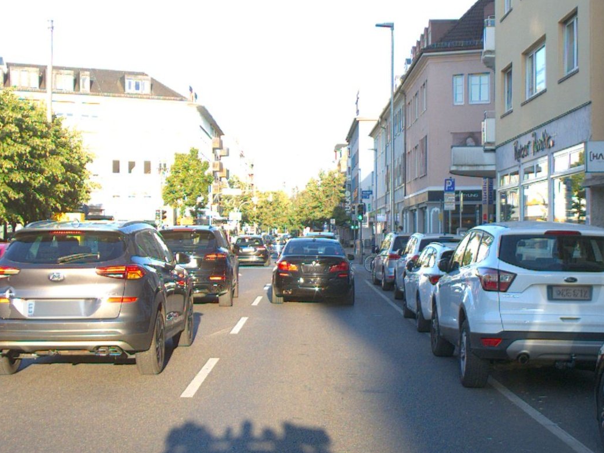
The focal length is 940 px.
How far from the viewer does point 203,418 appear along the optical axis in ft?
25.9

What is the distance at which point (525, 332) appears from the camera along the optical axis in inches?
353

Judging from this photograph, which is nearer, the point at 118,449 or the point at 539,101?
the point at 118,449

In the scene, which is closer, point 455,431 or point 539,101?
point 455,431

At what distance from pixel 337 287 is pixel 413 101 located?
134ft

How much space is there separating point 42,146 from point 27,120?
122 cm

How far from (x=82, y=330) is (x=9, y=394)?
0.92m

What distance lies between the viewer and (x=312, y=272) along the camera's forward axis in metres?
20.5

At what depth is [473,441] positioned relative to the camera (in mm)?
7123

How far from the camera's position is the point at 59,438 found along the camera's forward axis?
716 centimetres

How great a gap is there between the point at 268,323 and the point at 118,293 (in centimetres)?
709

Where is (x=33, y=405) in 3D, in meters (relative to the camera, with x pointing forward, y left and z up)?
(8.49, 2.41, -1.53)

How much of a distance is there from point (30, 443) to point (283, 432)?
74.7 inches

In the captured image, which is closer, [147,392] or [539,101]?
[147,392]

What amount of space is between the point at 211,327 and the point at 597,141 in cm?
883

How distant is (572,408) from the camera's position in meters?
8.47

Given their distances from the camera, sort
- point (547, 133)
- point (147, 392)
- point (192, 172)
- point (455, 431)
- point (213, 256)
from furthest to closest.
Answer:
point (192, 172) → point (547, 133) → point (213, 256) → point (147, 392) → point (455, 431)

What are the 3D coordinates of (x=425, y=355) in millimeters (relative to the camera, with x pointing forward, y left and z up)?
(12453, -1641, -1632)

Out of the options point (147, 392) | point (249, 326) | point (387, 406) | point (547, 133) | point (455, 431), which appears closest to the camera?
point (455, 431)

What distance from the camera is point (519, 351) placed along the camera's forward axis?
9004mm

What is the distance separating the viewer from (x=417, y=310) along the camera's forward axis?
16293 mm

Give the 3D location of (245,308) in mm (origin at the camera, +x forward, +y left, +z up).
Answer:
(19975, 1204, -1661)

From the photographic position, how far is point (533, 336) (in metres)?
9.01
